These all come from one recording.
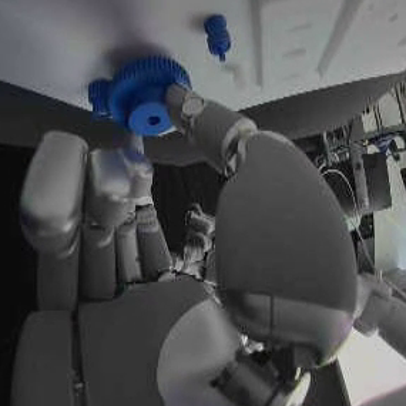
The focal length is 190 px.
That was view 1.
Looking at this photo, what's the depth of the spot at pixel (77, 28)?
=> 2.7 inches
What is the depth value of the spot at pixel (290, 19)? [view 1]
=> 3.4 inches
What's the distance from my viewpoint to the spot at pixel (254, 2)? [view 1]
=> 3.1 inches
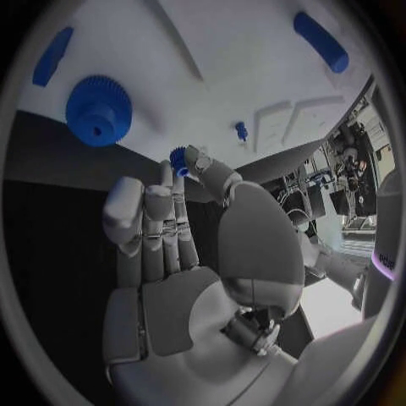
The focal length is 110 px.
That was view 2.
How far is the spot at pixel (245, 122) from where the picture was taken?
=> 5.3 inches
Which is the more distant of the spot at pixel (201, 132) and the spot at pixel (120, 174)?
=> The spot at pixel (120, 174)
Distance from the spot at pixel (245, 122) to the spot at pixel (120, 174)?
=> 8.8 inches
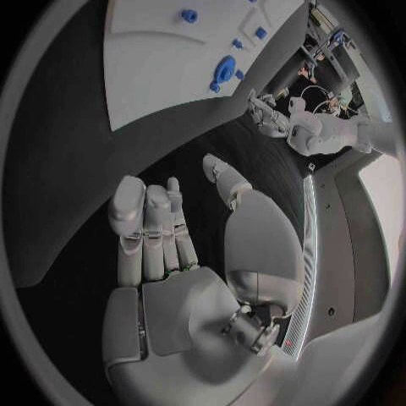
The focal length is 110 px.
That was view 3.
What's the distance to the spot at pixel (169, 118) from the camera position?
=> 8.9 inches
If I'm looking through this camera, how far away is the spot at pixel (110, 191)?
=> 9.2 inches
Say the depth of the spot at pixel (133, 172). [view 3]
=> 10.6 inches
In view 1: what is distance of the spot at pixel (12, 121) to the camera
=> 5.2 inches
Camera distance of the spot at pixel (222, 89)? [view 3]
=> 10.3 inches
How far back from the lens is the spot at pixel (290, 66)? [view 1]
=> 5.5 inches
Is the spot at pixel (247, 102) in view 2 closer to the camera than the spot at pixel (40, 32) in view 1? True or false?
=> False
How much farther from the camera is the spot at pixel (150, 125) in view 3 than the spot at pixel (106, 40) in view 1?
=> 4.4 inches
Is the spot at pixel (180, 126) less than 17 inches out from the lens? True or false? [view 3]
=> True
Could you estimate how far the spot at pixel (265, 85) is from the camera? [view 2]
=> 3.2 inches
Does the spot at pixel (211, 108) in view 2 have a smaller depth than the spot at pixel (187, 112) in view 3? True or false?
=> True
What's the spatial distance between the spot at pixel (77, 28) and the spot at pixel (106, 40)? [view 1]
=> 0.7 inches
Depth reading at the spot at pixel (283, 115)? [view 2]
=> 4.5 inches
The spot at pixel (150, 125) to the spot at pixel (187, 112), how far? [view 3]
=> 4.3 inches
